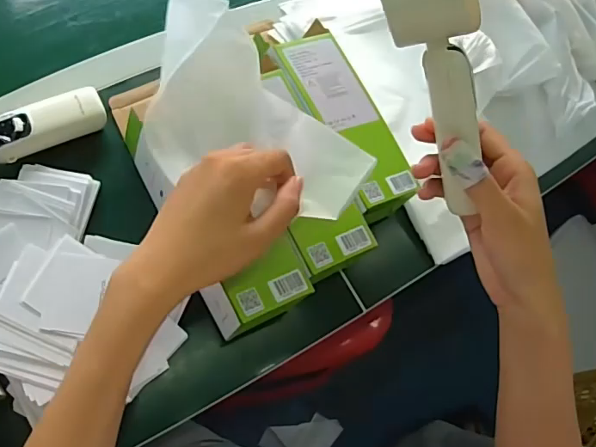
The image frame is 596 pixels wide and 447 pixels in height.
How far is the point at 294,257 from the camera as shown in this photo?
1.278ft

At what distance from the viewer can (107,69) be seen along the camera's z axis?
0.466m

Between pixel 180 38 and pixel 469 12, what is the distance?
239mm

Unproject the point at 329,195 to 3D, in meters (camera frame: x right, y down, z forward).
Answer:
(0.023, -0.020, 0.387)

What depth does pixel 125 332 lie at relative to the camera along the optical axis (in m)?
0.296

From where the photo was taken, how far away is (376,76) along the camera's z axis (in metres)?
0.535

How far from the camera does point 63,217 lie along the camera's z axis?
0.391 metres

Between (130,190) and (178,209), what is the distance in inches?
5.60

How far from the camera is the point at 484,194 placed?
0.300m

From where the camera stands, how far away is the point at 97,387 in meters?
0.293

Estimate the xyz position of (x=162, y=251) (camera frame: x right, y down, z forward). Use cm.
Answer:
(-7.9, 1.5, 30.2)

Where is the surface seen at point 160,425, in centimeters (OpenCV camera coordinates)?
(-11.1, 16.3, 39.8)

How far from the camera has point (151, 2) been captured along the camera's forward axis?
0.510 m

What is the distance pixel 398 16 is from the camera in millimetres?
287
